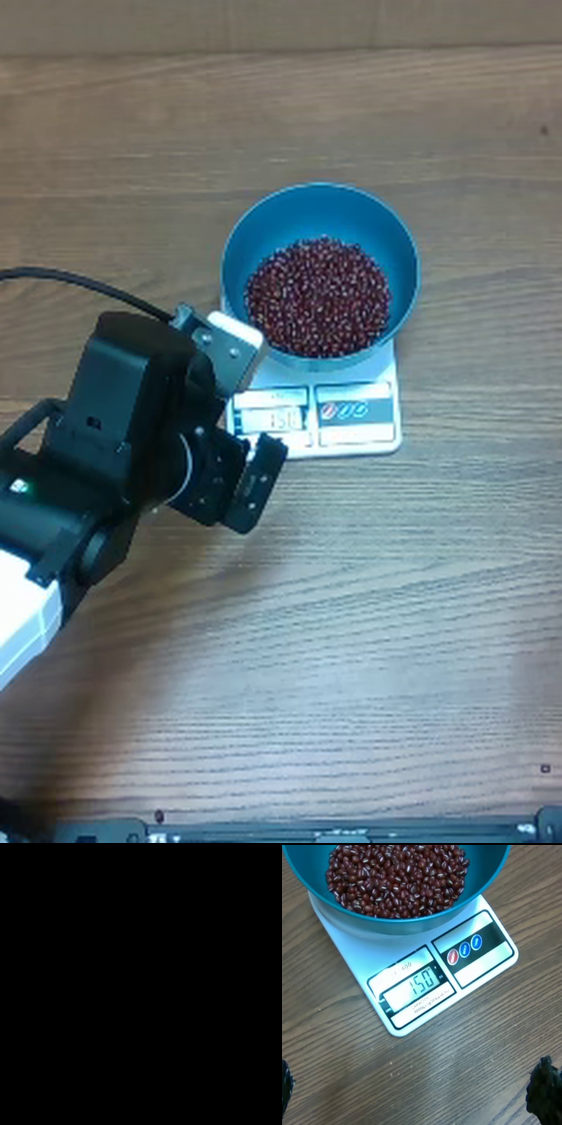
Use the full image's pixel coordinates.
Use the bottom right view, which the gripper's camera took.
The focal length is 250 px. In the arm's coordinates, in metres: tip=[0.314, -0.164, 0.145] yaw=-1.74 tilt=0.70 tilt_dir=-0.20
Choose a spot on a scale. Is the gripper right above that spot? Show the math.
Scale: at (418, 985)
Where the gripper would land: (409, 1059)
Offset right in the image ≈ 0.008 m
Offset up in the image ≈ 0.068 m
Image right, in the arm's axes = (cos(yaw), sin(yaw)) = (cos(-1.74), sin(-1.74)) = (-0.168, -0.986)
Image up, in the arm's axes = (-sin(yaw), cos(yaw)) = (0.986, -0.168)
Move = offset right × image right + offset up × image up = 0.008 × (-0.168, -0.986) + 0.068 × (0.986, -0.168) = (0.066, -0.019) m
New position = tip + move = (0.314, -0.164) + (0.066, -0.019) = (0.380, -0.183) m
Distance to move = √(0.066² + (-0.019)²) = 0.069 m
Lined up (within 0.02 m)? 0.069 ≥ 0.02, so no
